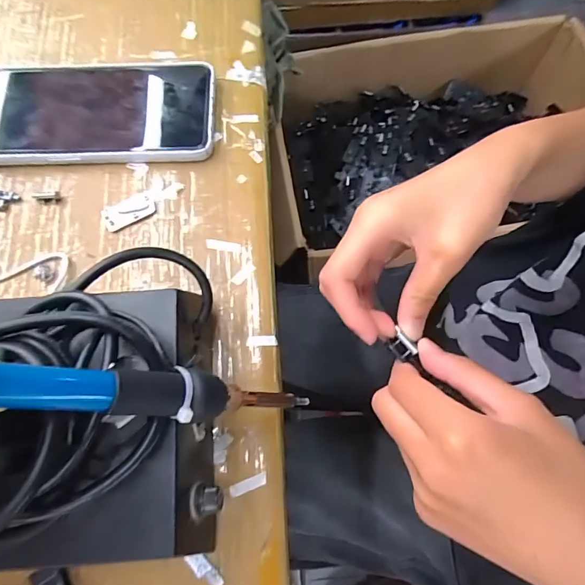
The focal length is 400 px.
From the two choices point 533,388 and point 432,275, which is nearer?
point 432,275

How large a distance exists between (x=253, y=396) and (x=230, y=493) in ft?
0.210

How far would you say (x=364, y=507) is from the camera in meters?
0.373

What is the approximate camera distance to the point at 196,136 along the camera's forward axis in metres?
0.281

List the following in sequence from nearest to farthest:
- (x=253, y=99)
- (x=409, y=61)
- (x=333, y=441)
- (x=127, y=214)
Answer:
(x=127, y=214)
(x=253, y=99)
(x=333, y=441)
(x=409, y=61)

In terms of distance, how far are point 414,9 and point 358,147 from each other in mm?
290

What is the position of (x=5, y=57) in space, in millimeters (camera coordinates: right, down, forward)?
(-226, -184, 316)

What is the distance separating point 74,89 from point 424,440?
32.2cm

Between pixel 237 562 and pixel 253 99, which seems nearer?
pixel 237 562

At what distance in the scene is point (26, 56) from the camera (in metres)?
0.316

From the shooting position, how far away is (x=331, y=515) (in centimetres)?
36.9

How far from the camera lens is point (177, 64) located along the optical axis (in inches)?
11.83

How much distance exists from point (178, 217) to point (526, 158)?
0.207m

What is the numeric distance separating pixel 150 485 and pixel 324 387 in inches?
12.22

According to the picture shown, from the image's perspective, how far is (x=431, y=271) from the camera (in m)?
0.209

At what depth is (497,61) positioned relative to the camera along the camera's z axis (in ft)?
3.005

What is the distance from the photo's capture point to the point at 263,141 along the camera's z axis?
0.296 metres

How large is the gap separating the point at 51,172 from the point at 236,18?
19.0 cm

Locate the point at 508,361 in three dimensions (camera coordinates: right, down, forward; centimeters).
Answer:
(17.1, 5.5, 32.6)

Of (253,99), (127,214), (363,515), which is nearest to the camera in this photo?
(127,214)

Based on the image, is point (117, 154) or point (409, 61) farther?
point (409, 61)

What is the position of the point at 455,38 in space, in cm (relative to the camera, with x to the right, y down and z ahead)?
(33.3, -52.0, 85.8)

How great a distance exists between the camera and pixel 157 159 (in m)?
0.283
